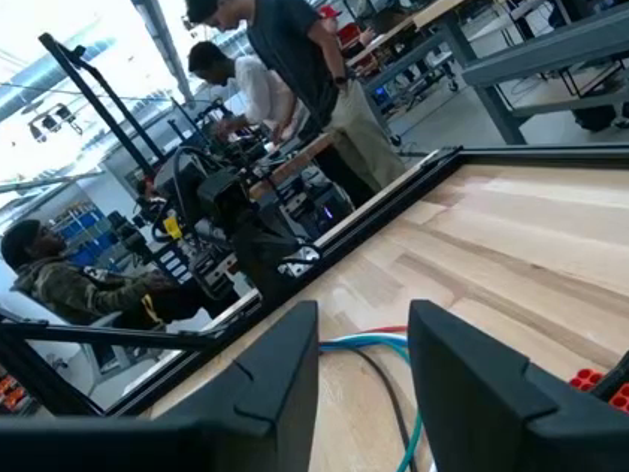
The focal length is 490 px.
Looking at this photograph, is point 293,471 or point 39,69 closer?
point 293,471

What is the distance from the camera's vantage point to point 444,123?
458.1 cm

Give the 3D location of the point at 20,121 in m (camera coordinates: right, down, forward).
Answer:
(-2.931, -1.138, 4.831)

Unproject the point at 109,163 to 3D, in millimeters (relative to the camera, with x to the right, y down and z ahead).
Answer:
(-2049, -726, 4869)

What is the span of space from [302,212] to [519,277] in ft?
7.764

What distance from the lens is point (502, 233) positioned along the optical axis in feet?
1.707

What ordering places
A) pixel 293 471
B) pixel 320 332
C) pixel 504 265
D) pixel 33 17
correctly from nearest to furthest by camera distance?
pixel 293 471
pixel 504 265
pixel 320 332
pixel 33 17

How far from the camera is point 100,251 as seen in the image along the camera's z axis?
4766mm

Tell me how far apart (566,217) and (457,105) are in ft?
15.716

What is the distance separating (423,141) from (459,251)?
4.150 metres

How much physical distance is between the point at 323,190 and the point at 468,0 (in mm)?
1275

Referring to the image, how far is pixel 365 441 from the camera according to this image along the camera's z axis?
377 mm

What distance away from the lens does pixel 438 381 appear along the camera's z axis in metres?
0.084

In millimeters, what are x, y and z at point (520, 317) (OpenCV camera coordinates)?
(166, 66, 387)

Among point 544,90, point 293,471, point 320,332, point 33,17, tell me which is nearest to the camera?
point 293,471

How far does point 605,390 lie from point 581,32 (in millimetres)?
1523

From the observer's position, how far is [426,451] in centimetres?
32.9

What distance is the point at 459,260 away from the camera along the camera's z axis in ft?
1.733

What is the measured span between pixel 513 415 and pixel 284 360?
0.033 metres

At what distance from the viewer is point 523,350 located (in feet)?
1.160

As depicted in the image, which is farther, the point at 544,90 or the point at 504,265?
the point at 544,90

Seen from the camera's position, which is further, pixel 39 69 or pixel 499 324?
pixel 39 69

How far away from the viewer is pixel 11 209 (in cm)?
476.1
